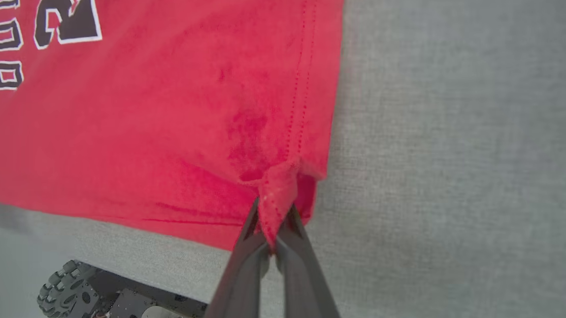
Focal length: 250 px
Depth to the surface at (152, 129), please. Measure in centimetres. 14.8 centimetres
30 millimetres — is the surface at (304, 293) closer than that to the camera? no
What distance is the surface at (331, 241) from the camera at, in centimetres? 12.7 centimetres
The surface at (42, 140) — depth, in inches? 7.0 inches
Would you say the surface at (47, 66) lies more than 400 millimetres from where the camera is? no
